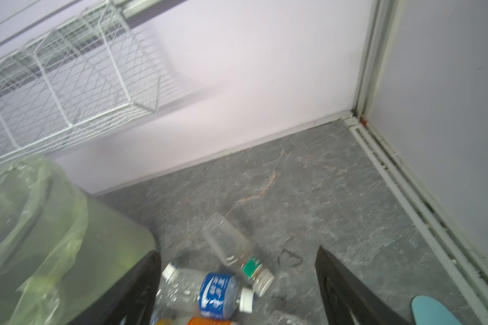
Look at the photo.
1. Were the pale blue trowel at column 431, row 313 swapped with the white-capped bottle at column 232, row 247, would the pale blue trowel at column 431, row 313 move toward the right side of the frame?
no
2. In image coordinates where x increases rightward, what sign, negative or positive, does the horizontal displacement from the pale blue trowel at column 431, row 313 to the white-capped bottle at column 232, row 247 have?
negative
